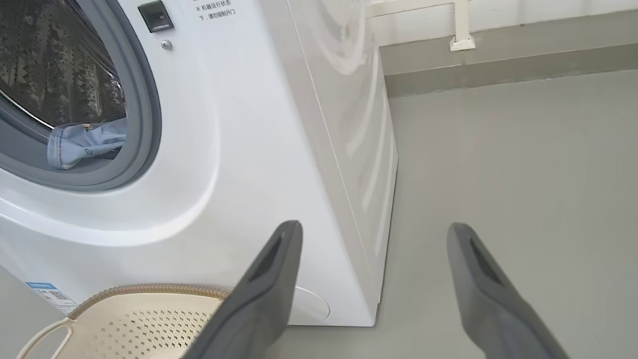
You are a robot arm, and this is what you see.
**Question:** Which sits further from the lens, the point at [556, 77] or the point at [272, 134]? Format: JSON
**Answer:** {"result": "point at [556, 77]"}

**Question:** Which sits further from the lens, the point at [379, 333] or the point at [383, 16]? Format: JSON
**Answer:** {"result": "point at [383, 16]"}

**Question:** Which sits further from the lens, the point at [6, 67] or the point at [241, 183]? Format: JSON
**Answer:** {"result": "point at [6, 67]"}

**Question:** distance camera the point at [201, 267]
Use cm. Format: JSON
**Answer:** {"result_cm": 49.6}

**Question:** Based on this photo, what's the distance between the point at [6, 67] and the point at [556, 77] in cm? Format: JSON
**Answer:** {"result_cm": 111.3}

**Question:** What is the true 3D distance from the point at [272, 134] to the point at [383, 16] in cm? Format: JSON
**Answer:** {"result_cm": 93.2}

